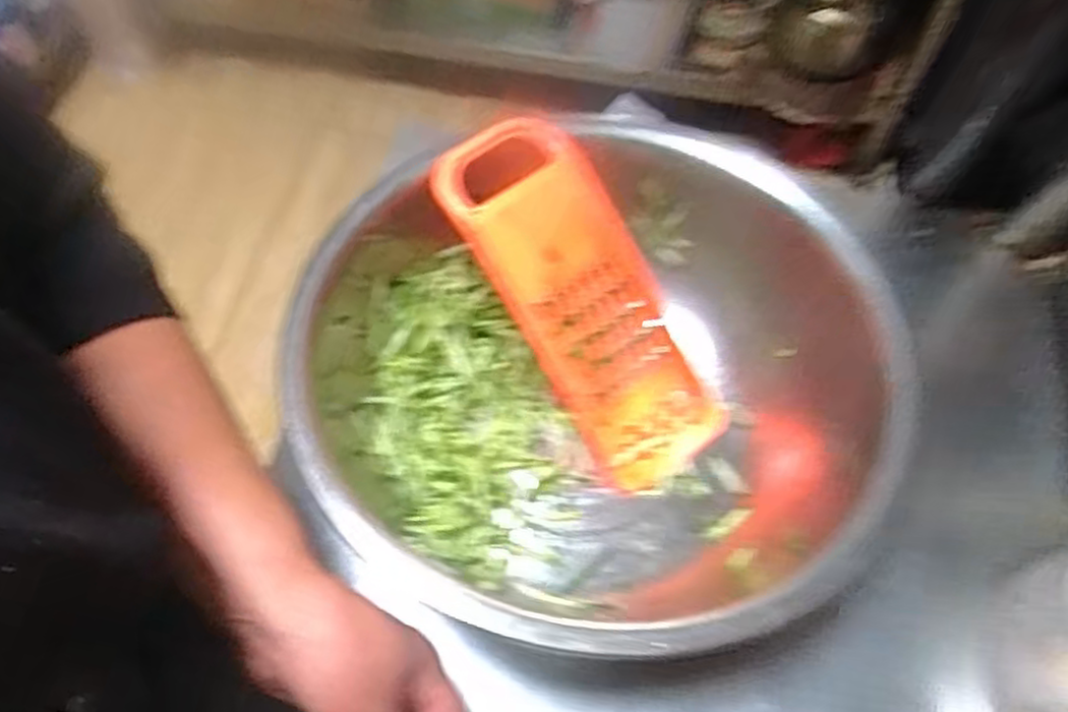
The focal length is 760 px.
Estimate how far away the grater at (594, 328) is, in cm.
47.9
